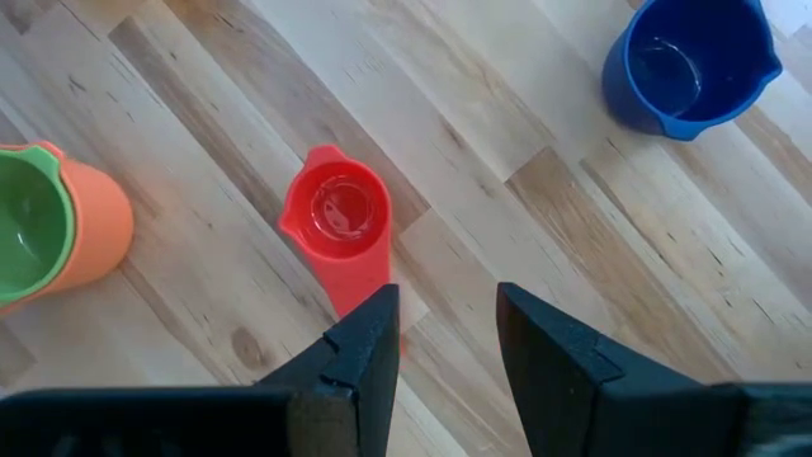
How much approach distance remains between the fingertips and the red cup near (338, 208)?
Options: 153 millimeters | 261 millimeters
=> 153 millimeters
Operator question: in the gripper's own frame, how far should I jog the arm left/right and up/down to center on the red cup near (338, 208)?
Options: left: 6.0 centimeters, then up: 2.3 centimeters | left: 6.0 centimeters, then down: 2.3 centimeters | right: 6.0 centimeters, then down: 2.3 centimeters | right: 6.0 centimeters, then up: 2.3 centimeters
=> left: 6.0 centimeters, then down: 2.3 centimeters
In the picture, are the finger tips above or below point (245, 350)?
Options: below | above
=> above
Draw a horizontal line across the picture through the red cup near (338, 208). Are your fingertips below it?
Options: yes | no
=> yes
